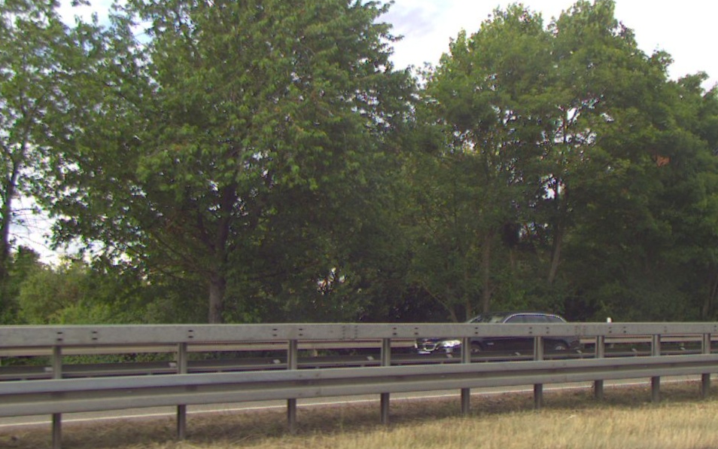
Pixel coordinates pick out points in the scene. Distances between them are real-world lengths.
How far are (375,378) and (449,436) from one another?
1.49 meters

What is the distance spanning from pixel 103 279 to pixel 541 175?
50.8ft

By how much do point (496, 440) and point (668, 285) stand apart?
1095 inches

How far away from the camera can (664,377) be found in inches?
548

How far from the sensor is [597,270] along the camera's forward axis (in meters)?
31.4

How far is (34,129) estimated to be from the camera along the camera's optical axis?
17008mm

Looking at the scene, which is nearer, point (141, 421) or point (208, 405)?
point (141, 421)

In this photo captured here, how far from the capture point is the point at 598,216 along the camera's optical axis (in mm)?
31522

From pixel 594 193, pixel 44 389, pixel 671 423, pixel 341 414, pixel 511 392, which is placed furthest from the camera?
pixel 594 193

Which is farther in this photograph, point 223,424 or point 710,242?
point 710,242

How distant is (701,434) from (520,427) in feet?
6.03

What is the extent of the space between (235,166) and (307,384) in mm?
10053

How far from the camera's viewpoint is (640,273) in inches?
1247

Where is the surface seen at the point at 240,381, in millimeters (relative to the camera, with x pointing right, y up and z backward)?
(-1284, -1624, -7818)

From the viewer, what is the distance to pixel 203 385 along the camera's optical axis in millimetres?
7525

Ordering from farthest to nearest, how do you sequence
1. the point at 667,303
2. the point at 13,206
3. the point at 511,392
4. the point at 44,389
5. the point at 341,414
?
the point at 667,303
the point at 13,206
the point at 511,392
the point at 341,414
the point at 44,389

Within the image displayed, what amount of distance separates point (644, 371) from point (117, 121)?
12100 mm

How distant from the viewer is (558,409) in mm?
9372

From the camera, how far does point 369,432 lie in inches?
303

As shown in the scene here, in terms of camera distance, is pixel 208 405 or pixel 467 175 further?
pixel 467 175

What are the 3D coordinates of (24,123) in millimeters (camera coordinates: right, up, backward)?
(-7715, 2229, -16972)

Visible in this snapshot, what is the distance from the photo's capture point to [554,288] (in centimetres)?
2909

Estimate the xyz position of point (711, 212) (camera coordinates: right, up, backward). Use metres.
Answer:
(13.39, 0.38, -29.09)
